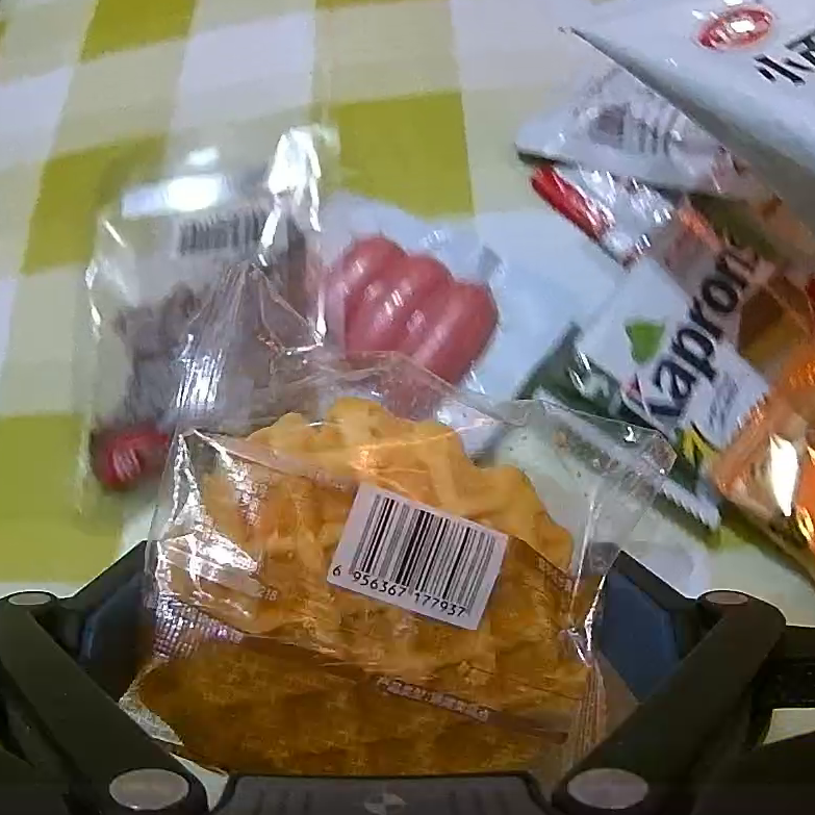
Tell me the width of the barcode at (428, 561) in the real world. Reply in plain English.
About 1.6 cm.
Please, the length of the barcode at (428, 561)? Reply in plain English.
It measures roughly 2.6 cm.
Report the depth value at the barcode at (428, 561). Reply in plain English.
Estimated at 12.1 cm.
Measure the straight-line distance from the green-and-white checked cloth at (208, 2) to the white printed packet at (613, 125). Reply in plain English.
Looks like 18.8 cm.
